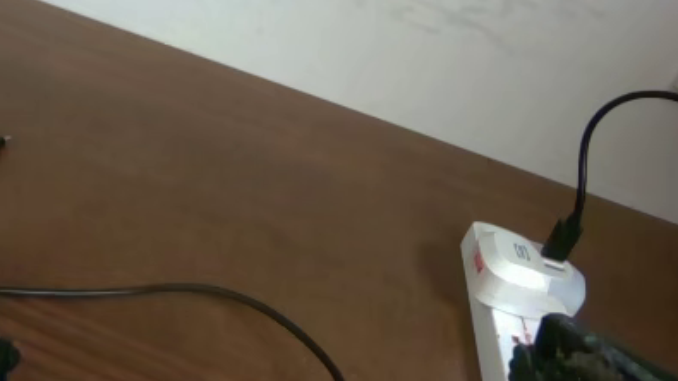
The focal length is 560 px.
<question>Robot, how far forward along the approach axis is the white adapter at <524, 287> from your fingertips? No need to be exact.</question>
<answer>20 centimeters</answer>
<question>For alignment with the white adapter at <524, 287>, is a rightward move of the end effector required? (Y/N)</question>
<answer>Y</answer>
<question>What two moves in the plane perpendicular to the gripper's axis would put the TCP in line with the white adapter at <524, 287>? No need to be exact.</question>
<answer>16 centimeters right; 16 centimeters down</answer>
